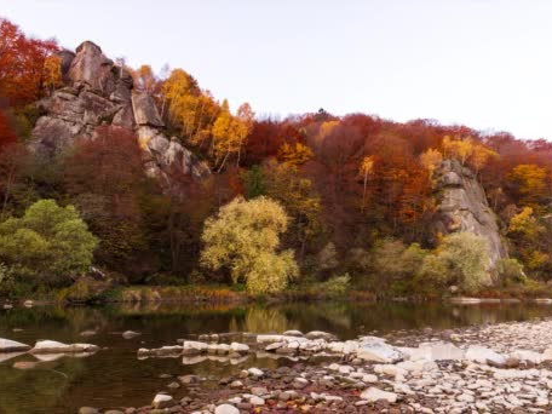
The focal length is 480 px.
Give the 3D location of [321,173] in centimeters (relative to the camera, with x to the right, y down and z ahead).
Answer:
(639, -467, 6706)

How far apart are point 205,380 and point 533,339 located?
53.0 ft

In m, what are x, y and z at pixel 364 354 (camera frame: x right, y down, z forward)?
(3.12, 5.15, 16.70)

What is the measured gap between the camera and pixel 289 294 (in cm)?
5007

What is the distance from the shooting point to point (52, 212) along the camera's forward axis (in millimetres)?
39430

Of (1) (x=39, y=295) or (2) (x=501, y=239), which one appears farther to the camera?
(2) (x=501, y=239)

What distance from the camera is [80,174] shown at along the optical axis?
1971 inches

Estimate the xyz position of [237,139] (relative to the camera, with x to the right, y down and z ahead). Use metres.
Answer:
(-5.61, -9.93, 70.90)

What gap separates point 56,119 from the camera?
62.4m

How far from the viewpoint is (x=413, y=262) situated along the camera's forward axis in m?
55.5

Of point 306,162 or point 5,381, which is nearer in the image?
point 5,381

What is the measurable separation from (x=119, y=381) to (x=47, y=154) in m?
48.6

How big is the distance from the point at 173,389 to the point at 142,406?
1591mm

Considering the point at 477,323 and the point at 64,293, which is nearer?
the point at 477,323

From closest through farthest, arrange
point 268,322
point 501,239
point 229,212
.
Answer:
point 268,322 < point 229,212 < point 501,239

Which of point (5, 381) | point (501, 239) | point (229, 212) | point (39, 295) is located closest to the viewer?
point (5, 381)

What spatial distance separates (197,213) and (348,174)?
85.7 feet

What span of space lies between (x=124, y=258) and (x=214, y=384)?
128 ft

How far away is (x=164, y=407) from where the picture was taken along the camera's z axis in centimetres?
1069

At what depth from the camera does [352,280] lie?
5777cm

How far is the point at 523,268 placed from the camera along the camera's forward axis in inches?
2806

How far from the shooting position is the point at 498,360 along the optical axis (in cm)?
1529

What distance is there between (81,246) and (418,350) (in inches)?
1193
